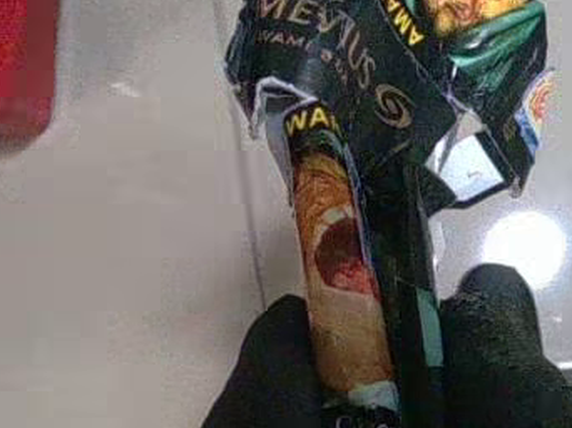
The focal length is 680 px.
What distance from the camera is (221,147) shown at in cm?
63.9

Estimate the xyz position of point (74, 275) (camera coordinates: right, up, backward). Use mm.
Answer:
(-200, -59, -658)

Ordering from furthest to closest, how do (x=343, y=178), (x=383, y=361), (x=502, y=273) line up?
(x=502, y=273) → (x=343, y=178) → (x=383, y=361)

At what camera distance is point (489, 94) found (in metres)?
0.122

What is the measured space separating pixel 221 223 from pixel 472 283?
0.761 ft

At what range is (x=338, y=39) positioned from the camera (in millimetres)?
116

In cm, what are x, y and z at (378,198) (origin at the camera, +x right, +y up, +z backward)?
(1.6, 0.3, -11.4)

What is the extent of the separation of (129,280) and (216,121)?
16.9cm

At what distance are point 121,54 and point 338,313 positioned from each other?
2.057ft

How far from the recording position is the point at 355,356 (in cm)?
7.8

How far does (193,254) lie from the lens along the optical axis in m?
0.639

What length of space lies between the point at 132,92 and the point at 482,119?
57.6 centimetres

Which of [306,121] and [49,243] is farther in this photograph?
[49,243]

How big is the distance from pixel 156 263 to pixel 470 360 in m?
0.588

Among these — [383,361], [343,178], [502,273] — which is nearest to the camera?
[383,361]

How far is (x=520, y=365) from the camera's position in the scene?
0.073m

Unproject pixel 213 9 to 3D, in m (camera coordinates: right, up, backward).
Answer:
(-0.065, 0.185, -0.648)

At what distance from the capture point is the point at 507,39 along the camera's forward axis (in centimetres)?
12.2

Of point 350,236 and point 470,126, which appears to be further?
point 470,126

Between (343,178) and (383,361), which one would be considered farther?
(343,178)

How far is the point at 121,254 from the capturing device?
2.139ft

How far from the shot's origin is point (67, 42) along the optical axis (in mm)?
677
